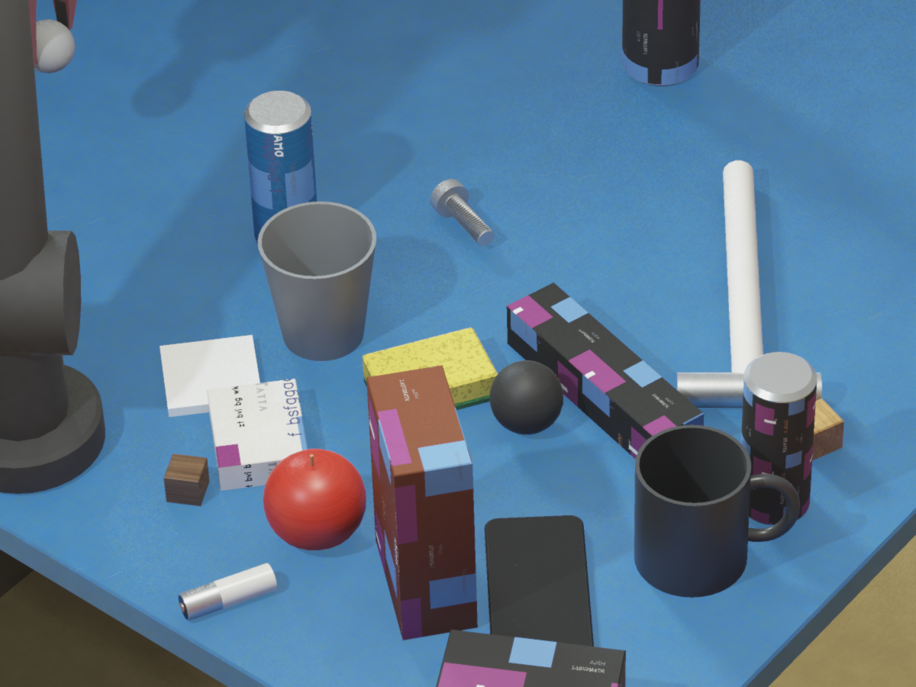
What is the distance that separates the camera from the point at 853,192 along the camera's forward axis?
9.565 feet

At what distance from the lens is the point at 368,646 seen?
2.553 metres

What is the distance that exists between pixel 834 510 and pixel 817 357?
16.9 centimetres

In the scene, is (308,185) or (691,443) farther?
(308,185)

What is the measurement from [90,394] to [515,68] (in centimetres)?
55.1

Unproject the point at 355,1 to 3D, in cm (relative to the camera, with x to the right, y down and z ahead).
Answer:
(-9.1, -30.3, 312.7)

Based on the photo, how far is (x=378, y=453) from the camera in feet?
8.252

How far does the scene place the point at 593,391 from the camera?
106.24 inches

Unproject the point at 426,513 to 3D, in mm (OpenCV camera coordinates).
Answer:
(-22, 119, 2474)

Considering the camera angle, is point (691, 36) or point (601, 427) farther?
point (691, 36)

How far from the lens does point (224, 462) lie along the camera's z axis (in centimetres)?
266.0

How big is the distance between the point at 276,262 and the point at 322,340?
0.236ft

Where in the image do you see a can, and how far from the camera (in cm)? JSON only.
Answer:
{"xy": [278, 154], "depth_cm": 280.0}

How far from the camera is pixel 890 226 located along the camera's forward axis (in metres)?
2.883

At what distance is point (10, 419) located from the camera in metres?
2.656

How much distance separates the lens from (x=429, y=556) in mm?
2503

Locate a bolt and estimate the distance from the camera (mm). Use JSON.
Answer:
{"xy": [457, 207], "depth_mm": 2882}

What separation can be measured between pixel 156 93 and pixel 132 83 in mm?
26
